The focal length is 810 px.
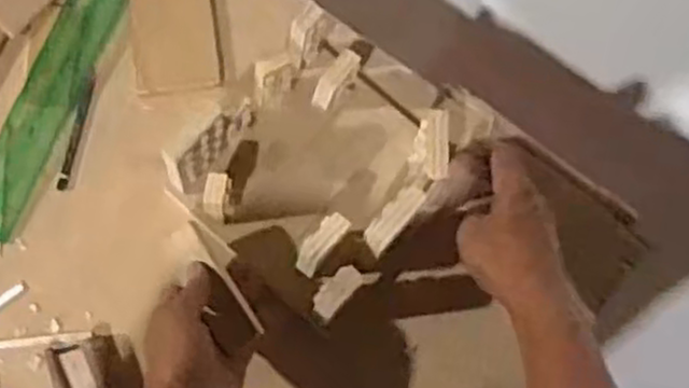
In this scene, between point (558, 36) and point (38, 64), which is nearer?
point (38, 64)

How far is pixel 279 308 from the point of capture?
0.67 metres

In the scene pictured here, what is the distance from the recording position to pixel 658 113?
1.06 meters

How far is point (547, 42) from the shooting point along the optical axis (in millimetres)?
1094

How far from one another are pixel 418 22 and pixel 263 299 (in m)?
0.59

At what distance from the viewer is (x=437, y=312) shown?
68.0 centimetres

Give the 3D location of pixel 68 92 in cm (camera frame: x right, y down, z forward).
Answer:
(-23.7, -8.7, 68.6)

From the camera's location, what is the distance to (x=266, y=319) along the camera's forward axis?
0.67m

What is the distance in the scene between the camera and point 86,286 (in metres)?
0.65

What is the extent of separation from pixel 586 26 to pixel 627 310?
15.12 inches

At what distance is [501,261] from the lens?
57.2 cm

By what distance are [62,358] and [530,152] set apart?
43.6 cm

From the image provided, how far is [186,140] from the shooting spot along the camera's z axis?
566mm

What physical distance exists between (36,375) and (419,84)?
16.01 inches

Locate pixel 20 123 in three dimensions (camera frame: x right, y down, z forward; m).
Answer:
(-0.277, -0.060, 0.679)

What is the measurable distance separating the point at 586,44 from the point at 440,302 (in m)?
0.52

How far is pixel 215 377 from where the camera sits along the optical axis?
21.48 inches

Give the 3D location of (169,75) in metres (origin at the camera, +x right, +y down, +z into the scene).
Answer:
(-0.151, -0.100, 0.697)

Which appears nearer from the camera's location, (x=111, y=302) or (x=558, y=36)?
(x=111, y=302)

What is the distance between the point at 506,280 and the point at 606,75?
587 millimetres
